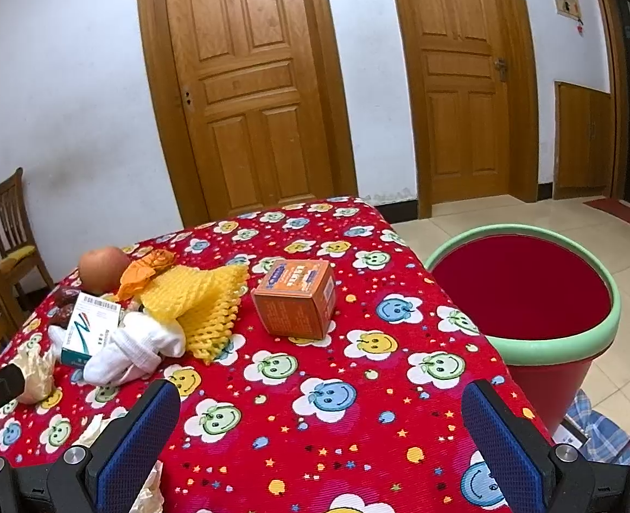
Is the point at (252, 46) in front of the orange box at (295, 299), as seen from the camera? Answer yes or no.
No.
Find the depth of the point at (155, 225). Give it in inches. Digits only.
67.8
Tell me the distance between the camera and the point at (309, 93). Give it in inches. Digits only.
69.4
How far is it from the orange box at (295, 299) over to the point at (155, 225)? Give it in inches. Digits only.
68.5
